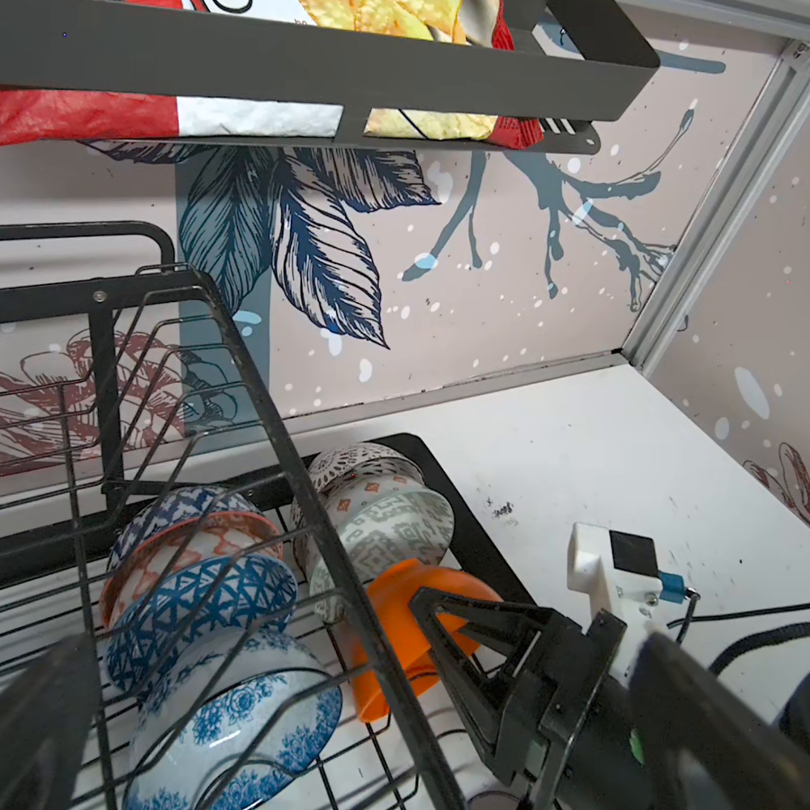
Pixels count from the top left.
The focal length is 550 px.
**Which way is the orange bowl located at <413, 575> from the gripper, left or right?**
Right.

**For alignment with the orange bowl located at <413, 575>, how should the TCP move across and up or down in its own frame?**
4 cm to the right; 20 cm down.

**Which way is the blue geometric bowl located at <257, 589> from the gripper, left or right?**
Left.

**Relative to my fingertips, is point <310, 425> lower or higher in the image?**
Higher.

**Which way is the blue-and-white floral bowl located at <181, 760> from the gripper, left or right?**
Left.

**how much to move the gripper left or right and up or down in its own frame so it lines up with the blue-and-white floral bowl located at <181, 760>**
8 cm to the left; 19 cm down.

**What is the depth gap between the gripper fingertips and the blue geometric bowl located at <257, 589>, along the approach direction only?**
17 cm.

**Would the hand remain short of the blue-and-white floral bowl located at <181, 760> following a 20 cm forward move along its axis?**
No.

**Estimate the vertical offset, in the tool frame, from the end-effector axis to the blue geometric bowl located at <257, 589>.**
17 cm down.

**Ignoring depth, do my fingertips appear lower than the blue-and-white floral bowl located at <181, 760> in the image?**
No.

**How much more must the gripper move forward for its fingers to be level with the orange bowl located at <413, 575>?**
19 cm.

